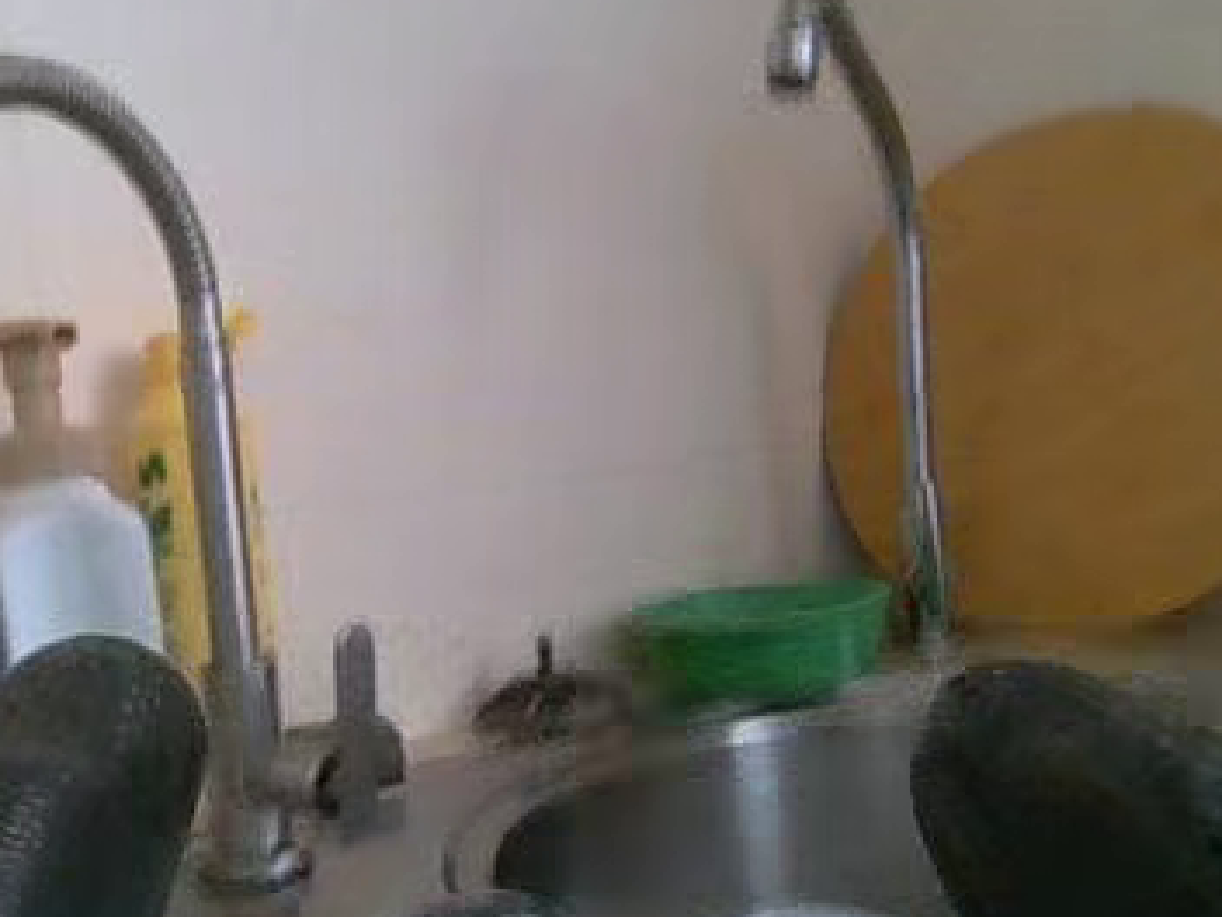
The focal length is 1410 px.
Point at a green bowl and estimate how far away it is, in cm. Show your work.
Location: (817, 644)
Opposite edges: (635, 658), (884, 637)
Apparent size = √((884 - 635)² + (658 - 637)²) = 250 px
Physical size ≈ 12.4 cm
Depth = focal length · physical size / apparent size = 1410 · 12.4 / 250 = 69.9 cm
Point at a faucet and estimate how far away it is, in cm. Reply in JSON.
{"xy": [817, 29], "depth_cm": 61.0}
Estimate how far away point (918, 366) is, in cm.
78.1
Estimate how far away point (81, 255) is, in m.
0.560
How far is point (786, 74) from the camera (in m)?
0.593
